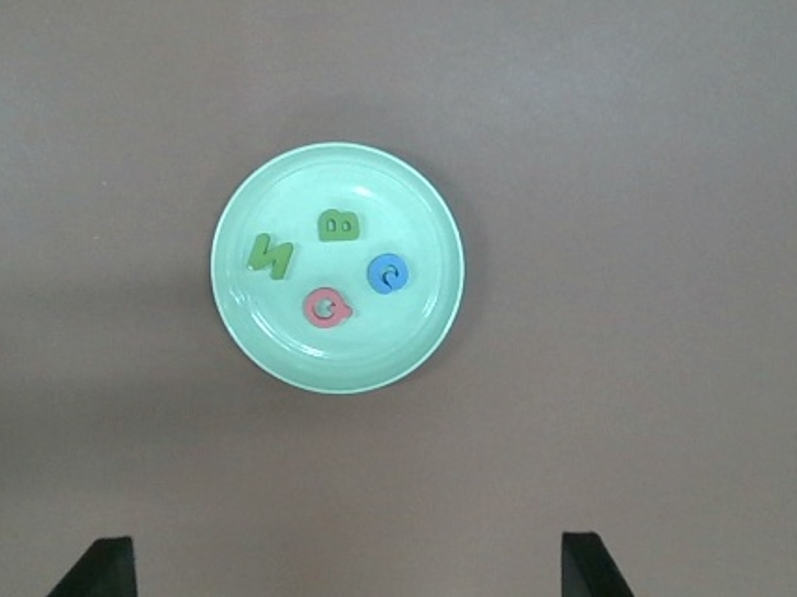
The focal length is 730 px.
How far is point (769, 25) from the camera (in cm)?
55.1
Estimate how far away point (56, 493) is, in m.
0.627
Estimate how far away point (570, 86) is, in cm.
56.2
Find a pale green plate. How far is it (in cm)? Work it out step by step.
Position in the image: (420, 347)
Opposite edges: (211, 268), (463, 268)
Size in pixels = 463 − 211 = 252 px
Real size ≈ 19.8 cm
Distance from the camera = focal length × real size ÷ size in pixels = 730 × 19.8 ÷ 252 = 57.4 cm
